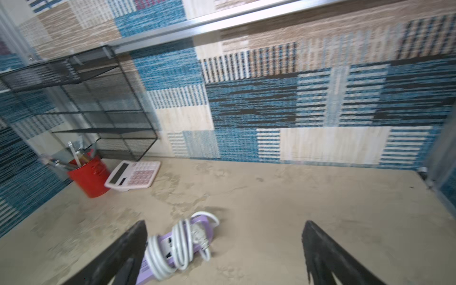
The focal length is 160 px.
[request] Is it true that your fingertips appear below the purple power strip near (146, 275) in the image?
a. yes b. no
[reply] b. no
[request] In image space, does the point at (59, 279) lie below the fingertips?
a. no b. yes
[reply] b. yes
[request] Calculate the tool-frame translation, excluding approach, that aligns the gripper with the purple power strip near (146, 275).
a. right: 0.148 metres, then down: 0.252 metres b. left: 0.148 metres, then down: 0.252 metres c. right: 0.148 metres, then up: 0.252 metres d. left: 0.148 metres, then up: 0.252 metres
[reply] b. left: 0.148 metres, then down: 0.252 metres
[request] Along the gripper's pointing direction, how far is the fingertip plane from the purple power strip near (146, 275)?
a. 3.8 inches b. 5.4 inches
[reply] a. 3.8 inches
